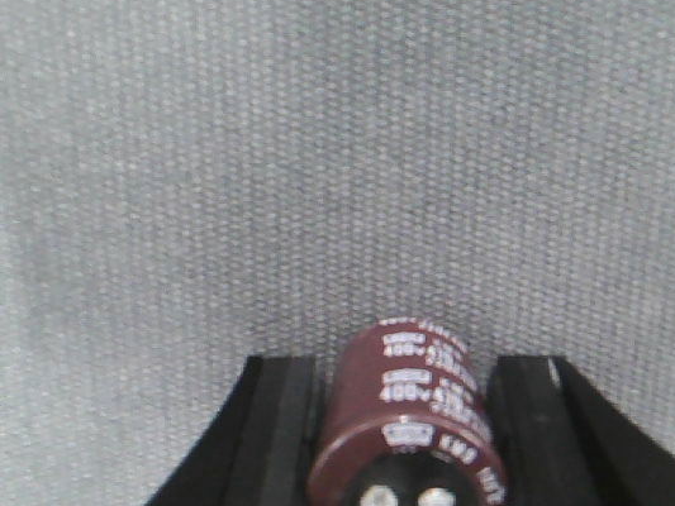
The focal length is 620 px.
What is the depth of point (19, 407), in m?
0.132
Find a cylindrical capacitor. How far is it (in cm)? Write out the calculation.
Location: (407, 482)
Endpoints: (321, 437), (490, 437)
Size in pixels = 490 - 321 = 169 px
Real size: about 2.4 cm
Depth = focal length * real size / size in pixels = 620 * 2.4 / 169 = 8.8 cm
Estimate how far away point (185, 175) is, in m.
0.123
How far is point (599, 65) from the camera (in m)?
0.118
